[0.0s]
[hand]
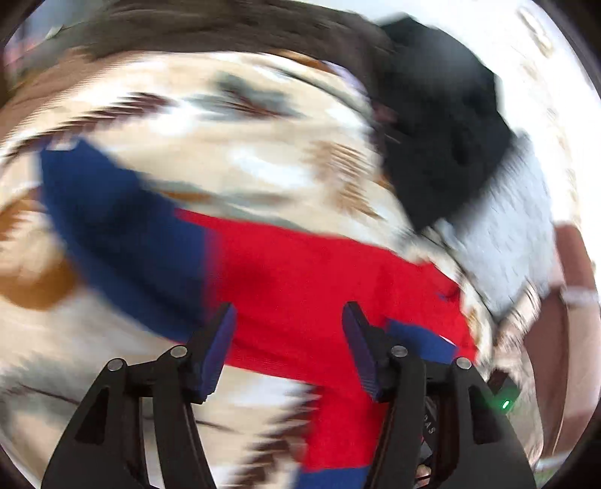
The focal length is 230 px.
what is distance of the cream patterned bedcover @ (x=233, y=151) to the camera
About 22.3 centimetres.
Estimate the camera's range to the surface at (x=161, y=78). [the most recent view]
About 20.5 centimetres.
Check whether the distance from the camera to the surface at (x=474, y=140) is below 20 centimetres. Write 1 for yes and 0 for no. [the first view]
0
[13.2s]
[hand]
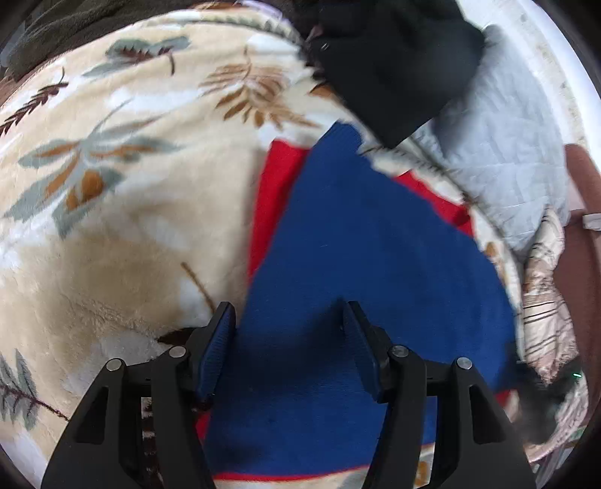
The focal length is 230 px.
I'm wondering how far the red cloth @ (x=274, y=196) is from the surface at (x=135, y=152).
About 10.6 centimetres.
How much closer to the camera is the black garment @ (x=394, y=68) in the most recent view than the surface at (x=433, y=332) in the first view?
6.9 centimetres.
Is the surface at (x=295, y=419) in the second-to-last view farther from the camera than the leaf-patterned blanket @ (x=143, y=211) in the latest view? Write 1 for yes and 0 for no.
1
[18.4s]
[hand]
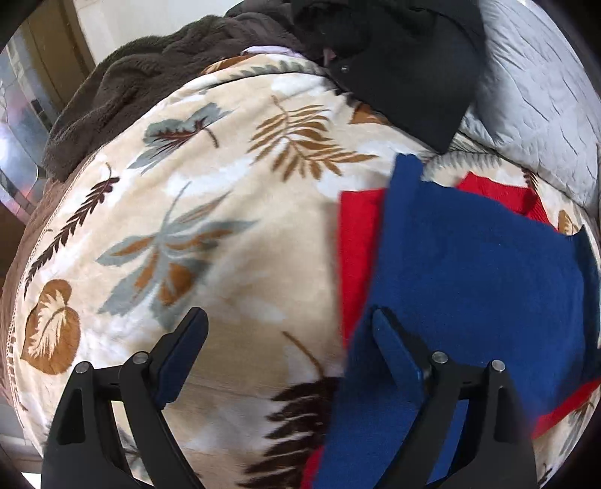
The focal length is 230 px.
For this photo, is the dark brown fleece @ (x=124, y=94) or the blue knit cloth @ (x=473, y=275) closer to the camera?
The blue knit cloth.
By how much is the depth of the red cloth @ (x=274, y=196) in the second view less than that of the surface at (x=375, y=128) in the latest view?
11.3 centimetres.
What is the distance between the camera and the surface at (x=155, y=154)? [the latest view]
About 25.1 centimetres.
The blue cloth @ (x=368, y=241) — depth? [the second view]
About 15.2 centimetres.
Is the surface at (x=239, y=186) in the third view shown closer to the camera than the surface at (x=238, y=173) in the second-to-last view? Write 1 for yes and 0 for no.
0
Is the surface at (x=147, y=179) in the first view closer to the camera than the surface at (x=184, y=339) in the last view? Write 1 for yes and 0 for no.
0
